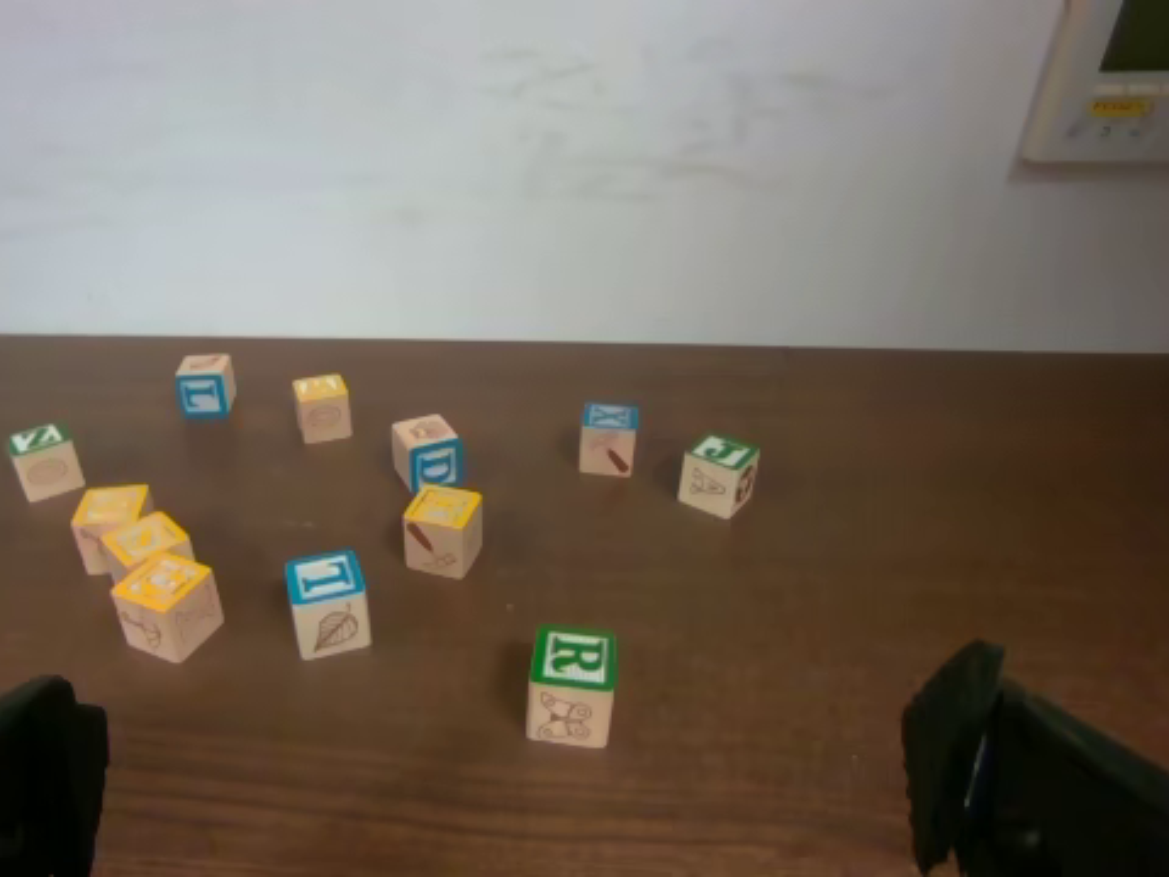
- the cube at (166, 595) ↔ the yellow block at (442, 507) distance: 129mm
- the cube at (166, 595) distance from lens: 331mm
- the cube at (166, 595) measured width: 47mm
